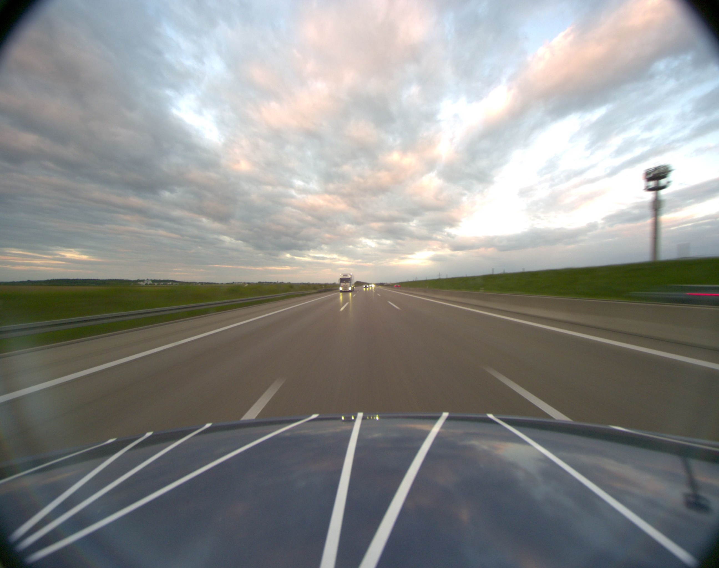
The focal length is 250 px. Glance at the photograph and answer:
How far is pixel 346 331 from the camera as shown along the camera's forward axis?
8.89m

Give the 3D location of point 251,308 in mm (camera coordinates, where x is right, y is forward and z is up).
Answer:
(-8357, 19233, -1645)

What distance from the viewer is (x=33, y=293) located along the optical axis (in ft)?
31.8

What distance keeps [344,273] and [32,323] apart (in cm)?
4709

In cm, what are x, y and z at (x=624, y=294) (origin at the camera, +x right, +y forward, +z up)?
(2873, 2753, -87)

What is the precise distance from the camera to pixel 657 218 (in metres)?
71.7

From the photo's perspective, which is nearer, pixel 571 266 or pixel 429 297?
pixel 429 297

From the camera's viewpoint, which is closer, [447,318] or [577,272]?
[447,318]

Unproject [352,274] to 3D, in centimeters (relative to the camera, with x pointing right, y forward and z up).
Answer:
(-183, 5615, 274)

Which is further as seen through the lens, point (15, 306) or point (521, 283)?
point (521, 283)

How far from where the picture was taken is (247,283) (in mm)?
27499

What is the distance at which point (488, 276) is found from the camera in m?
68.0

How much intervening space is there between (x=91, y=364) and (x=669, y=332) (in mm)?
13335

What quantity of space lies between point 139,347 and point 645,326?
1361cm

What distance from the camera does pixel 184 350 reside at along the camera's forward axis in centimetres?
687

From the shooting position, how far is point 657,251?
236ft

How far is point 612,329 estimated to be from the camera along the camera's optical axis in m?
7.03

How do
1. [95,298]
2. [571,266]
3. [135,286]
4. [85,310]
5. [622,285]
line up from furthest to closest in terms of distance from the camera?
[571,266]
[622,285]
[135,286]
[95,298]
[85,310]

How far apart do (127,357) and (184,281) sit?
43.3 feet

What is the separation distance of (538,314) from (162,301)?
19.2 meters

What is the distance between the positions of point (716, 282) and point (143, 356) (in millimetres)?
39018

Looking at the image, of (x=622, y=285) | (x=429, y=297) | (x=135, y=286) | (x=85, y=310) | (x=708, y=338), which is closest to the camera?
(x=708, y=338)

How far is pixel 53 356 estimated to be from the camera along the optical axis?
655cm
